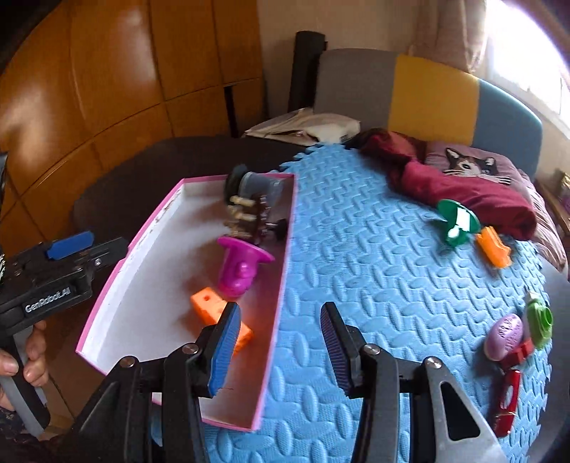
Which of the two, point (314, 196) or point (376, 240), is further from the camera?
point (314, 196)

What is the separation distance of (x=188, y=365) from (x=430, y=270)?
25.0 centimetres

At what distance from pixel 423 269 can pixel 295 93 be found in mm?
1143

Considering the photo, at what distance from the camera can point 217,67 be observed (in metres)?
0.849

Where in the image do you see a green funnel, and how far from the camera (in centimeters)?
[458,221], 21.2 centimeters

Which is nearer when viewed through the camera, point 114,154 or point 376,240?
point 376,240

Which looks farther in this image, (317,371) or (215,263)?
(215,263)

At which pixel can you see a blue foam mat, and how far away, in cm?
[374, 267], 21.7 cm

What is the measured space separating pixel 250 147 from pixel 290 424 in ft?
1.782

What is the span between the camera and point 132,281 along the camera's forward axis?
0.221 metres

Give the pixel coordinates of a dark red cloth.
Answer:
[463, 192]

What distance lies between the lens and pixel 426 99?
57.7cm

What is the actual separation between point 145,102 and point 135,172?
439 mm

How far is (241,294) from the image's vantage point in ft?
0.665

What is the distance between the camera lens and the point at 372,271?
215 mm

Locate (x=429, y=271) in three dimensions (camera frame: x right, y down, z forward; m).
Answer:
(0.170, 0.027, 0.207)

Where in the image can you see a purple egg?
[504,337]

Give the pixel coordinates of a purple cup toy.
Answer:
(239, 267)

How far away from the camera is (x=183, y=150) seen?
586 millimetres

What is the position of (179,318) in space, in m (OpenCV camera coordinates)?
(-0.097, 0.067, 0.188)

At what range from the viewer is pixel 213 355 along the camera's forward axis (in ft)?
0.238

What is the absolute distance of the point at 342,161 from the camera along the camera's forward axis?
0.391 m
